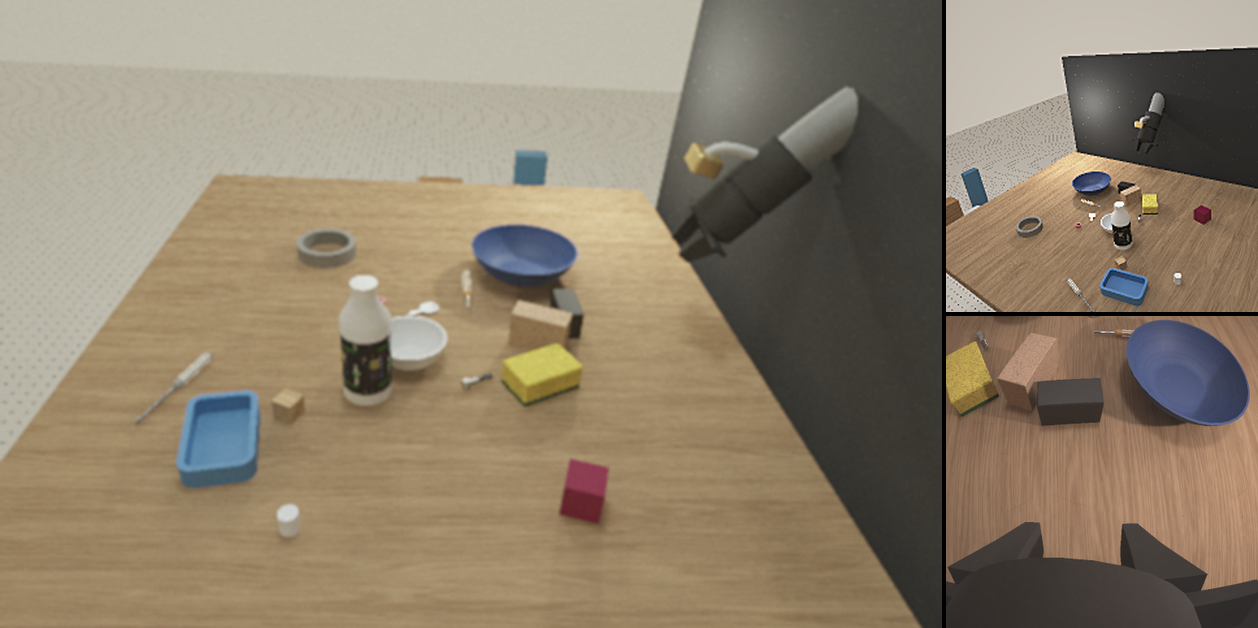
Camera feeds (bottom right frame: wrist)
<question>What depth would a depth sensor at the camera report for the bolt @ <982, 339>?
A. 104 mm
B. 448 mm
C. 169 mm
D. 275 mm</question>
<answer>D</answer>
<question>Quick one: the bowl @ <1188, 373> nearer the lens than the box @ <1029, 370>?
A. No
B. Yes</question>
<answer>A</answer>
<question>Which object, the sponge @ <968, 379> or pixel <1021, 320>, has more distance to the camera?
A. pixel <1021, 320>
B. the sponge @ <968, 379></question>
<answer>A</answer>
